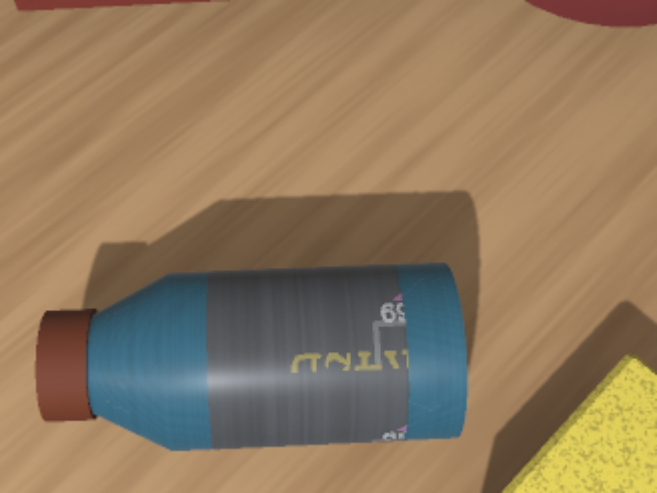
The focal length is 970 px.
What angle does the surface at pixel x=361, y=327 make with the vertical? 85 degrees
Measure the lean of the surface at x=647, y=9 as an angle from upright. 0 degrees
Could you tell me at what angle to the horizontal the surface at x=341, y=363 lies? 26 degrees
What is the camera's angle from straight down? 26 degrees
